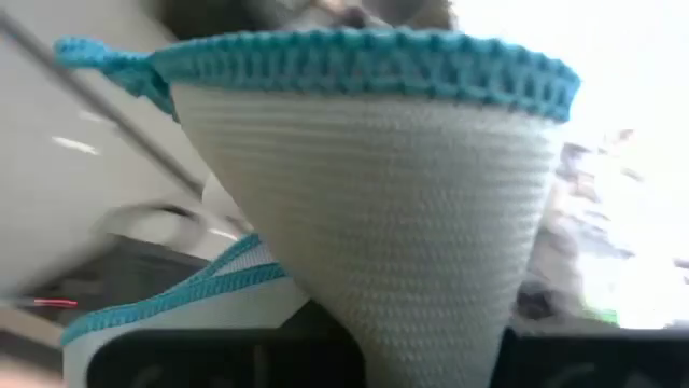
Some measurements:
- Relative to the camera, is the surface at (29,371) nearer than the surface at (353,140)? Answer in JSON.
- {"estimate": false}
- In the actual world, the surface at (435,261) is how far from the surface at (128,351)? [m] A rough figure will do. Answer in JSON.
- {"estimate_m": 0.04}
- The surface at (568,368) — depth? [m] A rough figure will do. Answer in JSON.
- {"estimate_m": 0.04}
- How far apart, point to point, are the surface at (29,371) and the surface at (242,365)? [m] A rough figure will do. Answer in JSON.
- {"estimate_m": 0.35}
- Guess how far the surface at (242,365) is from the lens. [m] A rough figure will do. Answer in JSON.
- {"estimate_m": 0.04}
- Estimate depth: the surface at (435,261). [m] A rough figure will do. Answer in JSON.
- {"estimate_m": 0.05}
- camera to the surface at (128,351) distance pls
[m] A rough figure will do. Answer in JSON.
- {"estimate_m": 0.04}
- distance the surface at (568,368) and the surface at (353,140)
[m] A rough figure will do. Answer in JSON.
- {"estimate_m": 0.04}
